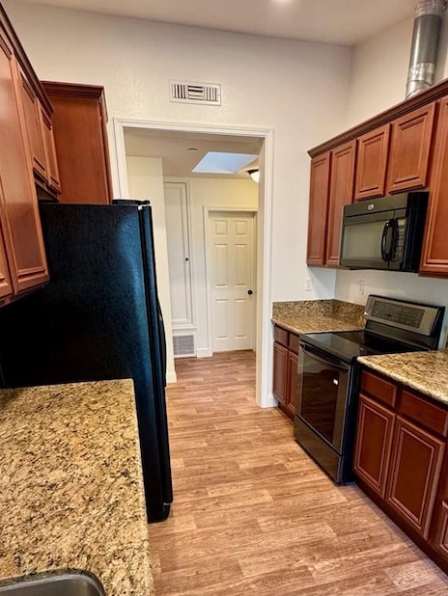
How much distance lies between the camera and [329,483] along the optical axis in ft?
7.58

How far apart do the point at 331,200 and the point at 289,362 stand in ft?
4.64

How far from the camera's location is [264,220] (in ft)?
10.7

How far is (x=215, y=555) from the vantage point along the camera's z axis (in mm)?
1741

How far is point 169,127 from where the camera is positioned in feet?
9.55

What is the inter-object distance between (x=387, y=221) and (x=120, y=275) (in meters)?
1.66

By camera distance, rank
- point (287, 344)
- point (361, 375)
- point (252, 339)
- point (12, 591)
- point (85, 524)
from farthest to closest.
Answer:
point (252, 339) > point (287, 344) > point (361, 375) > point (85, 524) > point (12, 591)

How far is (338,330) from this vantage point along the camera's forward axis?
111 inches

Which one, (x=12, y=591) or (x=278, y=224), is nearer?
(x=12, y=591)

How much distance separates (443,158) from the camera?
200 cm

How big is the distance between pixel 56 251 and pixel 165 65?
1922mm

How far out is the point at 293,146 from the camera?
3.24 metres

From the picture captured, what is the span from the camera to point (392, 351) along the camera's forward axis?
2.27 meters

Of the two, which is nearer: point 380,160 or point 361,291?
point 380,160

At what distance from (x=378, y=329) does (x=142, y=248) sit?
74.2 inches

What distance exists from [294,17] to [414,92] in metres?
1.00

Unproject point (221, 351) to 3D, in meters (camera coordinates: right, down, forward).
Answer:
(-0.03, 0.87, 5.45)

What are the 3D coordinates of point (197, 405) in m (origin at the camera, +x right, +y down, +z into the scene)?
(-0.28, 1.15, 3.59)

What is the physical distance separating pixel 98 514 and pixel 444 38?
320cm

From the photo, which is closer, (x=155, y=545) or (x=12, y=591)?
(x=12, y=591)

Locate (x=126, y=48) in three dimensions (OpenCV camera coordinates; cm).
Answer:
(-70, -176, 278)

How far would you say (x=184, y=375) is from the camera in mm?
4497

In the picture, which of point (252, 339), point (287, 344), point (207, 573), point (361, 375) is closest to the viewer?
point (207, 573)
